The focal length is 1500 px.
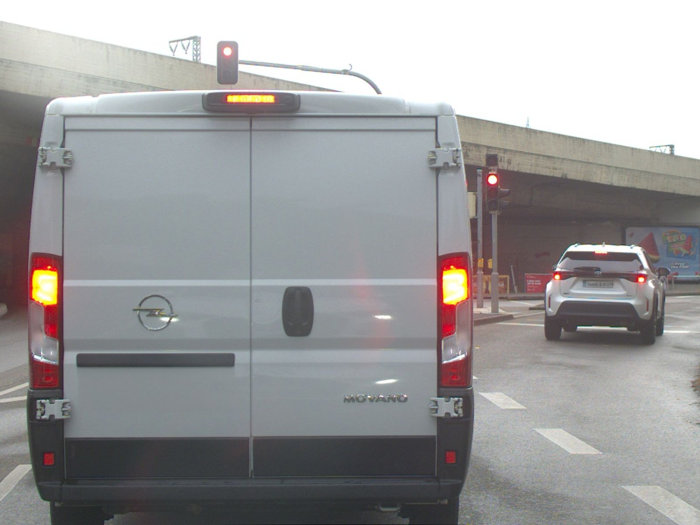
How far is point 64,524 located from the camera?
6873 mm

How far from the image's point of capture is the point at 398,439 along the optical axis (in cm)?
673

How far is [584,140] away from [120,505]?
55469 mm

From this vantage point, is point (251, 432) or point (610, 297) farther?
point (610, 297)

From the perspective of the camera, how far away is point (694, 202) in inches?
2833

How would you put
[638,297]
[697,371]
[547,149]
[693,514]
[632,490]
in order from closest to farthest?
1. [693,514]
2. [632,490]
3. [697,371]
4. [638,297]
5. [547,149]

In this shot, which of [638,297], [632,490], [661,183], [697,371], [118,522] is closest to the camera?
[118,522]

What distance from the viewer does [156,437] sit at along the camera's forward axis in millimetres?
6661

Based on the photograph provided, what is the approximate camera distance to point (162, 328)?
6.68 metres

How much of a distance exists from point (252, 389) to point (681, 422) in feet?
25.0

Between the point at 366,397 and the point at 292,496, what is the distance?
1.79 feet

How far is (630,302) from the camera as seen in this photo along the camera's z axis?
918 inches

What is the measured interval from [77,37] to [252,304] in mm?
34272

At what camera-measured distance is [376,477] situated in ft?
22.0

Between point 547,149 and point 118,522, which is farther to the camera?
point 547,149

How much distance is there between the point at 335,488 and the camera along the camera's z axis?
21.9 feet

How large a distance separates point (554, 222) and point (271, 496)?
218 ft

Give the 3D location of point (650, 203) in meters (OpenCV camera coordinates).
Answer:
(14.18, -2.77, 70.75)

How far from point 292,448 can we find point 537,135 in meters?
52.1

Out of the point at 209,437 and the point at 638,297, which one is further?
the point at 638,297

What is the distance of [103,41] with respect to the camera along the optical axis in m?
40.3

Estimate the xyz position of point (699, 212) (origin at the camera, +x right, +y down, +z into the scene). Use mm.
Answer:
(16754, -2391, 71886)

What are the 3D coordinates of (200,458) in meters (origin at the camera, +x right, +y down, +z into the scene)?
(-0.67, 0.87, 6.69)
